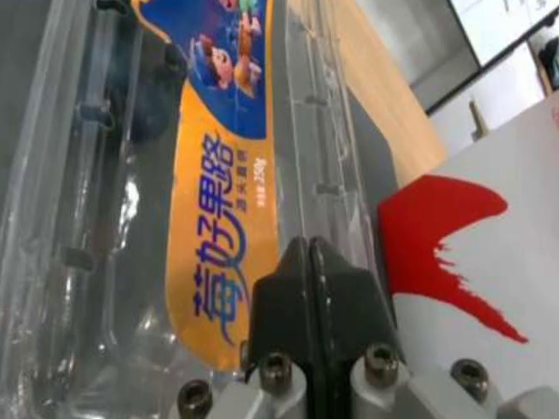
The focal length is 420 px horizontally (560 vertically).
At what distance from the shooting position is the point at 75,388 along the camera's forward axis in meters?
0.128

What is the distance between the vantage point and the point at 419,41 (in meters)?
3.120

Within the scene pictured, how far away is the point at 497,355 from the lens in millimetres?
243

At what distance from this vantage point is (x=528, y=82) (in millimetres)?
2892

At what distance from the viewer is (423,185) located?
1.107 ft

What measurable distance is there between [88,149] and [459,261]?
0.236 m

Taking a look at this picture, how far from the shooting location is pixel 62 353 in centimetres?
12.9

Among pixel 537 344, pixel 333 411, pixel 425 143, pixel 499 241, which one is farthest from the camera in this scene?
pixel 425 143

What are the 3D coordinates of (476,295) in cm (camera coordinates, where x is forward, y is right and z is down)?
(26.5, 12.6, 4.2)

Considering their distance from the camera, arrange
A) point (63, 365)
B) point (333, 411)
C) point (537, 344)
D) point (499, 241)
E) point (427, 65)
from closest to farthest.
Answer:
1. point (333, 411)
2. point (63, 365)
3. point (537, 344)
4. point (499, 241)
5. point (427, 65)

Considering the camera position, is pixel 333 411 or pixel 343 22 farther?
pixel 343 22

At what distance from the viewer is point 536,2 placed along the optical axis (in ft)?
8.367

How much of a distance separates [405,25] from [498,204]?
9.993ft

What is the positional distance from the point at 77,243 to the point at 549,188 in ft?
0.869

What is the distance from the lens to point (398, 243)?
330 mm

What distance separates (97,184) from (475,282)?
0.229m

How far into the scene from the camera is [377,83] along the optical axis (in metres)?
0.548

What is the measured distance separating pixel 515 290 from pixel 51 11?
26.5cm

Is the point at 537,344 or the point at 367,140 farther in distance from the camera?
the point at 367,140

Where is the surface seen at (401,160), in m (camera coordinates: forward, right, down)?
(0.505, 0.147, -0.044)

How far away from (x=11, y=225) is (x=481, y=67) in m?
3.278

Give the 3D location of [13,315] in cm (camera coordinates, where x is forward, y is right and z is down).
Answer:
(12.2, -8.0, 2.4)

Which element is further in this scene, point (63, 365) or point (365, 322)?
point (63, 365)
